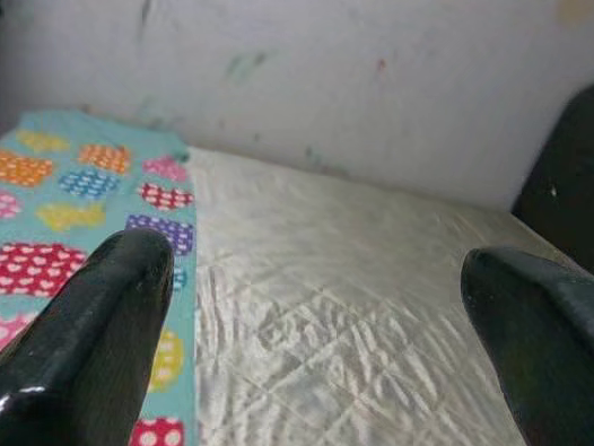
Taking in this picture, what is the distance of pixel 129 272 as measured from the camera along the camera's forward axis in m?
0.08

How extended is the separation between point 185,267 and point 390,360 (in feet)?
1.29

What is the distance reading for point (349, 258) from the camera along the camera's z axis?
3.471 ft

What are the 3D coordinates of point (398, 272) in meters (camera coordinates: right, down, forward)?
(0.233, 0.115, 1.063)

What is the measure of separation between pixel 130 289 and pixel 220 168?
4.181 ft

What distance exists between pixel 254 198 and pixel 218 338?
57.4 cm

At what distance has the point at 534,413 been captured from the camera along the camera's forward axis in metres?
0.08

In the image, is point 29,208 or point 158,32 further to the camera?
point 158,32

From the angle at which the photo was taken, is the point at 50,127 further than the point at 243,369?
Yes

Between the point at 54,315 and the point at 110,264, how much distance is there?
15 millimetres

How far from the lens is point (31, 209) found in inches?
33.30

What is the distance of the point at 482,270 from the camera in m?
0.10

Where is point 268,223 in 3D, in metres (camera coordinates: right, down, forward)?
(-0.069, 0.000, 1.102)

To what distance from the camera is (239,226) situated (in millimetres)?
1041

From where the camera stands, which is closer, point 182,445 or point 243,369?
point 182,445

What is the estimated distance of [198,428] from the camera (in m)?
0.54

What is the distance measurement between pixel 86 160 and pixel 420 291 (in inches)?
32.67

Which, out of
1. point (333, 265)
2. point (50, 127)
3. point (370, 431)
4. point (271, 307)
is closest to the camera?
point (370, 431)

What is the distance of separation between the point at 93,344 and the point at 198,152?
136.5 centimetres

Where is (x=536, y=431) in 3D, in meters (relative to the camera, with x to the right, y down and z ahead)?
(0.040, 0.035, 0.076)

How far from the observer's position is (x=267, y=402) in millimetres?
607

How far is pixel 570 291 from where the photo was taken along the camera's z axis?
0.07 meters

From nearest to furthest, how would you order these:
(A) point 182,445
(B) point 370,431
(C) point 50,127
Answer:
1. (A) point 182,445
2. (B) point 370,431
3. (C) point 50,127
